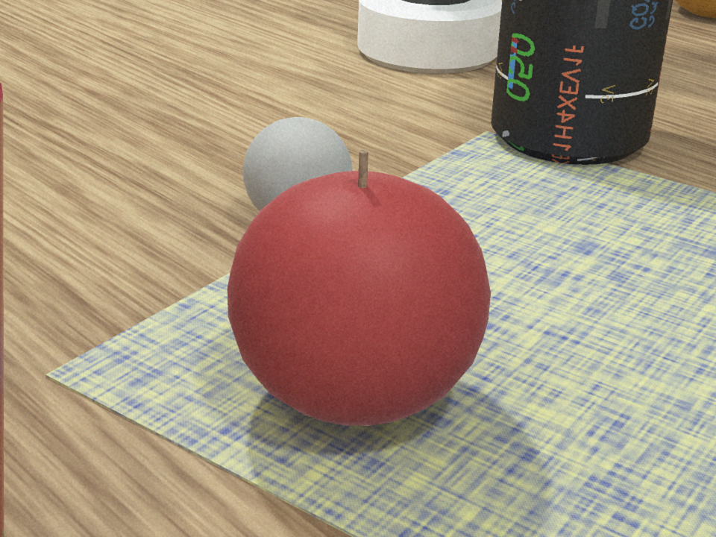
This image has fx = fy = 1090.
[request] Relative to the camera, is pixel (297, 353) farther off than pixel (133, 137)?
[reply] no
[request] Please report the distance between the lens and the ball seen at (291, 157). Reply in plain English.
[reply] Estimated at 404 mm.
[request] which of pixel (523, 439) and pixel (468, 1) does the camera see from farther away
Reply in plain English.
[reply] Pixel (468, 1) is the more distant one.
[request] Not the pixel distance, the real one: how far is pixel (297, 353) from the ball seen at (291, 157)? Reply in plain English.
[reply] The distance is about 137 mm.
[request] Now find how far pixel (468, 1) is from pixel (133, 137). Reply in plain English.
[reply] I get 216 mm.
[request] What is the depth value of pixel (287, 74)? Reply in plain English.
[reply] Looks like 601 mm.
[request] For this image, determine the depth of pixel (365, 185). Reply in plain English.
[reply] About 296 mm.
